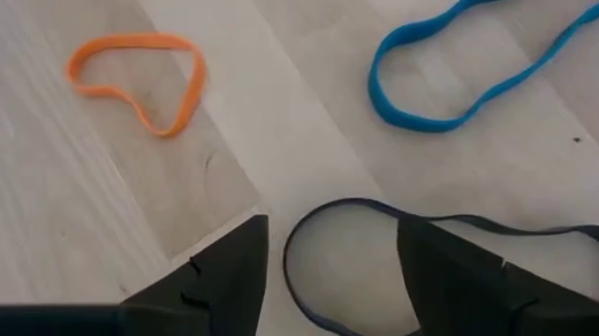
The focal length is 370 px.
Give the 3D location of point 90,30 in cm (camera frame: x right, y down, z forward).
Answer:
(-10.0, -6.6, 17.6)

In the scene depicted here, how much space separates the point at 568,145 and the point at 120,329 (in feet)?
0.614

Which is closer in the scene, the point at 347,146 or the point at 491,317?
the point at 491,317

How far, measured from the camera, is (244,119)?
6.58 inches

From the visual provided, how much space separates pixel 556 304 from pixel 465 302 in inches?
0.63

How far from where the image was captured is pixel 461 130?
165 millimetres

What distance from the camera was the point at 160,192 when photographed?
6.39 inches

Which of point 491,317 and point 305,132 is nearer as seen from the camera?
point 491,317

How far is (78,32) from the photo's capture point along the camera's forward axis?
0.176m

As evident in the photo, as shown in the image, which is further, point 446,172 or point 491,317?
point 446,172

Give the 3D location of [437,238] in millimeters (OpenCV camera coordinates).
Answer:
(32, 17, 87)

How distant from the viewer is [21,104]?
0.170 metres

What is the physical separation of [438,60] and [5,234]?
20.8 cm

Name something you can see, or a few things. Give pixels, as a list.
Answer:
- blue band (490,61)
- orange band (138,77)

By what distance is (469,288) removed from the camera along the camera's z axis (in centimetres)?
7.0

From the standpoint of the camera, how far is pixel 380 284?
154 millimetres

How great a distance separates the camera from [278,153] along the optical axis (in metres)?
0.164
